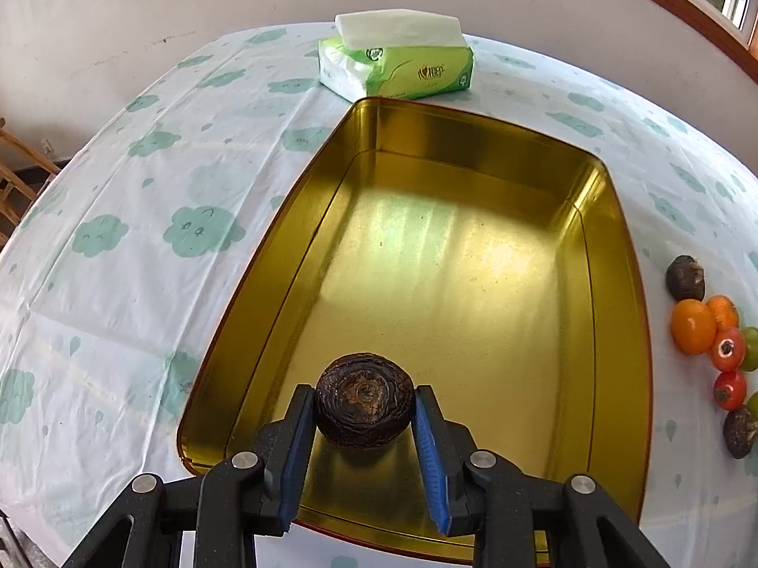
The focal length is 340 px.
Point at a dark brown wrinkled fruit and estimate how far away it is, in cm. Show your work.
Pixel: (364, 408)
Edge pixels: (316, 403), (414, 399)
Apparent size = sqrt((414 - 316)^2 + (403 - 399)^2) = 98 px
Physical size ≈ 3.3 cm
Distance from the camera = focal length * physical size / apparent size = 340 * 3.3 / 98 = 11.4 cm
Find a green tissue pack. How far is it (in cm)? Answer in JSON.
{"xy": [395, 60], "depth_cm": 24.5}
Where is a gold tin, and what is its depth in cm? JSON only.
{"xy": [479, 263], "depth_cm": 19.4}
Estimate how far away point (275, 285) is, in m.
0.16
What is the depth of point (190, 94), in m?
0.33
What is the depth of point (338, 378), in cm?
11.5
